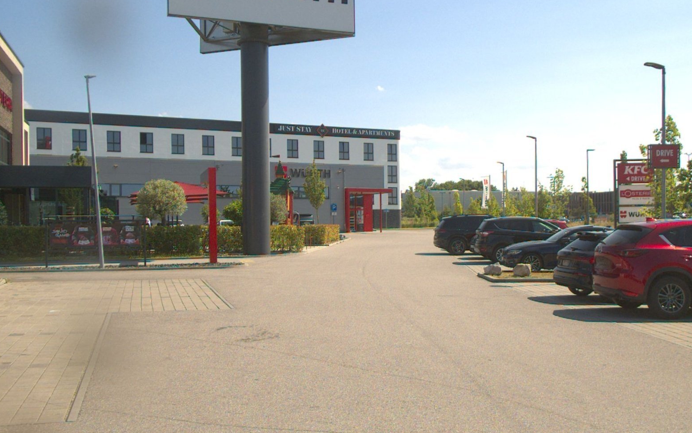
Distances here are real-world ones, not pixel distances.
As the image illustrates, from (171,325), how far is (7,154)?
104 ft

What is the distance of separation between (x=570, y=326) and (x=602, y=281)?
7.56 ft

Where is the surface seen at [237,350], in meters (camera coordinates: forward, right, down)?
(9.00, -1.35, 1.60)

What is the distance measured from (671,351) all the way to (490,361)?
7.85ft

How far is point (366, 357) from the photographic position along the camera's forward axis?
844 centimetres

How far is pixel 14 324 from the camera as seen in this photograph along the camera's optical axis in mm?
11409

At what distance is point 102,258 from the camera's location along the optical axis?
28912mm

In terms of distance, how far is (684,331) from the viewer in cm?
1049

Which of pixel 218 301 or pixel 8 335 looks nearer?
pixel 8 335

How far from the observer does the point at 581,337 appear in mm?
9960

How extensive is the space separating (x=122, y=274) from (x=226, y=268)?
366 cm

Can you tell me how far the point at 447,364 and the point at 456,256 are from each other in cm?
2301

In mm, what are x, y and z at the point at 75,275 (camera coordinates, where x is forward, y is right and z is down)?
(21629, -8107, 1675)

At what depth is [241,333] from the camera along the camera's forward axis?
10.3m

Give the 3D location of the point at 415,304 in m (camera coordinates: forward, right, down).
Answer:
(14.04, 1.36, 1.64)

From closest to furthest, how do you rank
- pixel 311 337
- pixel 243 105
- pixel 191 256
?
pixel 311 337, pixel 191 256, pixel 243 105

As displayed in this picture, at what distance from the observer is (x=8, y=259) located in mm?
27882

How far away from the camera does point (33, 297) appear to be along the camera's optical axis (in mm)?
15495

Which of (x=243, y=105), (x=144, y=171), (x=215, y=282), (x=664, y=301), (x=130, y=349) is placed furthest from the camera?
(x=144, y=171)

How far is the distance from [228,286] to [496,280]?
7.13 m

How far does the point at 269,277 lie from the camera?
68.9 ft

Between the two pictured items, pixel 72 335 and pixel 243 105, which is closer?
pixel 72 335

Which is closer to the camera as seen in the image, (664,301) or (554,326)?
(554,326)
